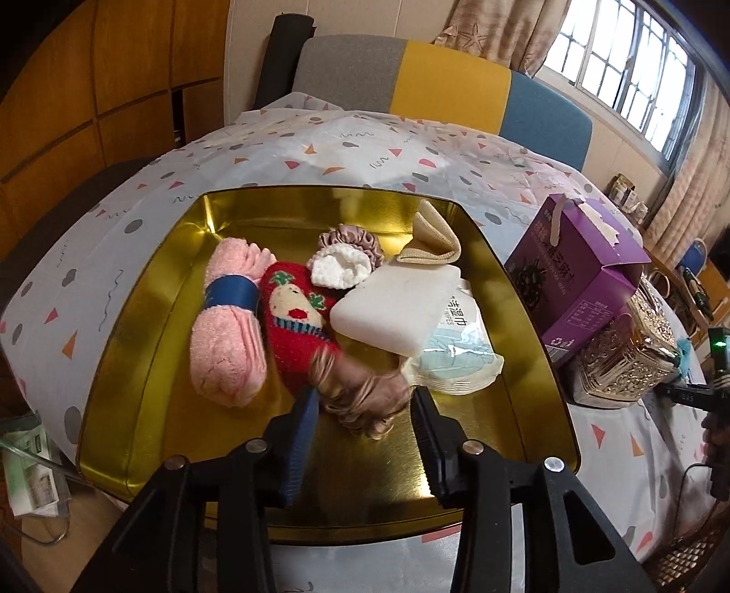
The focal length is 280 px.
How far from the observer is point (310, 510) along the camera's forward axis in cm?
12.6

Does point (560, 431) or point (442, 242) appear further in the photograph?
point (442, 242)

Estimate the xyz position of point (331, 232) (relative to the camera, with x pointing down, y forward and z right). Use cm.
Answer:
(-6.4, 20.1, -2.3)

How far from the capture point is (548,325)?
17.7 cm

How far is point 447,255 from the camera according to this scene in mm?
190

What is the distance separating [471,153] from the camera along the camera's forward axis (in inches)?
25.79

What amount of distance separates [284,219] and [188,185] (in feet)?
0.700

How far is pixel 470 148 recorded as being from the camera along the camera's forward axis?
26.18 inches

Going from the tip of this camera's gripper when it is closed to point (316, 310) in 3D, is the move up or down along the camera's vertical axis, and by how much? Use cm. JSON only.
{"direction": "up", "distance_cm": 4.0}

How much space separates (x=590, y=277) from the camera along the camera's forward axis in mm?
138

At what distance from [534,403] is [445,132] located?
86.8 cm

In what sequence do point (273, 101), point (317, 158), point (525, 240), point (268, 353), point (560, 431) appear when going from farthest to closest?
point (273, 101), point (317, 158), point (525, 240), point (268, 353), point (560, 431)

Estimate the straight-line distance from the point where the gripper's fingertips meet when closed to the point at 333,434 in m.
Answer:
0.047

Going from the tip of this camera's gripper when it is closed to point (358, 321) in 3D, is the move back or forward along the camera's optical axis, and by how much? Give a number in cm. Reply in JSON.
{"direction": "forward", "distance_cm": 2.5}

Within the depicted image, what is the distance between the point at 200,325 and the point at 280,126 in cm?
64.4

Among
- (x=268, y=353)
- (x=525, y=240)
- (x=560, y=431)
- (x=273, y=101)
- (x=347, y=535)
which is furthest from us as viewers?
(x=273, y=101)

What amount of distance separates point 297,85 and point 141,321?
102.8 centimetres

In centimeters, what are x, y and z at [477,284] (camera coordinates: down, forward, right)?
(-3.1, 23.7, 10.4)

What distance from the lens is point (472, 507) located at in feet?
0.175

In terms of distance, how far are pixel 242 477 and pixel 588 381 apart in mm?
256

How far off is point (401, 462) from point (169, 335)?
0.631 feet

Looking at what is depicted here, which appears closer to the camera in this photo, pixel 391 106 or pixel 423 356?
pixel 423 356

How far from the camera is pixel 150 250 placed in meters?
0.245

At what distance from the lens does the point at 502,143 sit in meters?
0.667

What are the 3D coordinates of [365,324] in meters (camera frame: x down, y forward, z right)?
(0.003, 0.154, 0.002)

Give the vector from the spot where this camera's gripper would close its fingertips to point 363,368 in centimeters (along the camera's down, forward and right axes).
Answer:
(-0.9, 1.3, 0.1)

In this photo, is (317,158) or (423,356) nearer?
(423,356)
